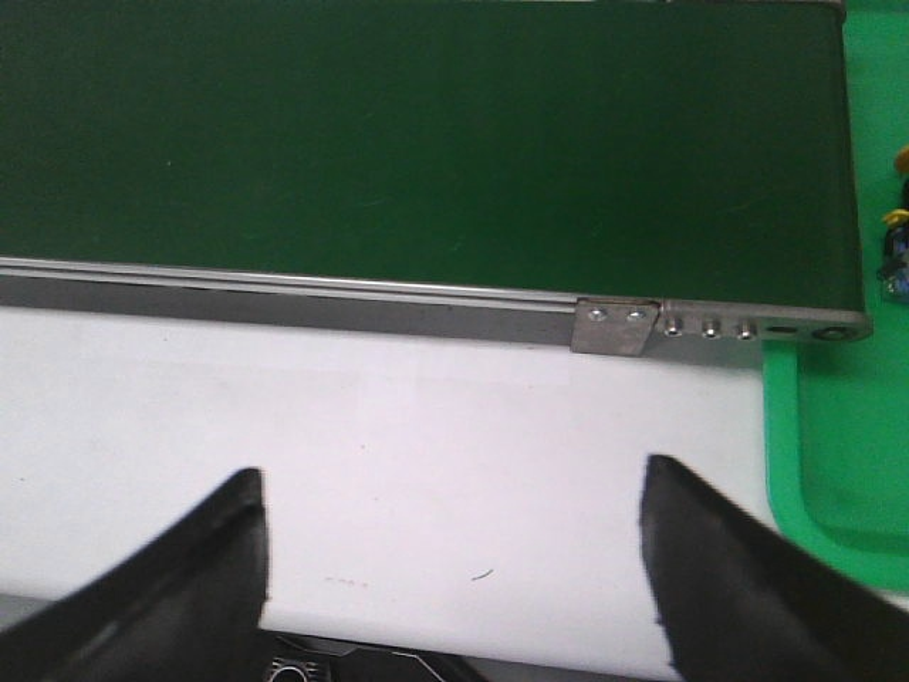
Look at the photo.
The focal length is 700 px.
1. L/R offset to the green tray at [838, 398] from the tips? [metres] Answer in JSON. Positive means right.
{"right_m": 0.174}
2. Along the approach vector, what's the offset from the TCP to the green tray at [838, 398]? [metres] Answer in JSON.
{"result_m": 0.195}
